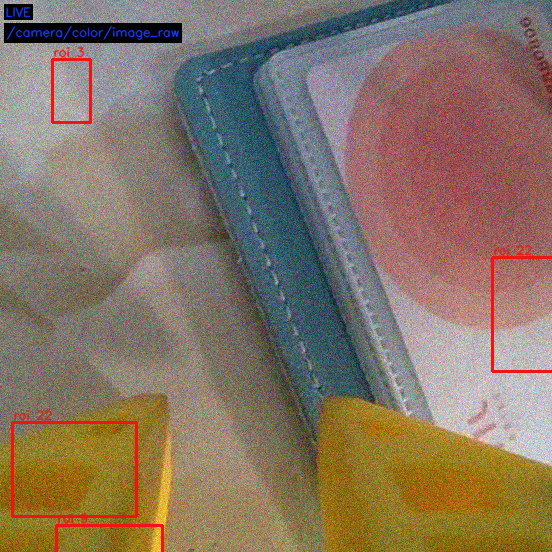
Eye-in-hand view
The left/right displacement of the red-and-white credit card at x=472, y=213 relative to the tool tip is 39 millimetres right.
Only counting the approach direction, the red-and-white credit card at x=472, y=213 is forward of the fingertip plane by 26 millimetres.
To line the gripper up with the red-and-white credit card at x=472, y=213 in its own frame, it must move 23 millimetres up.
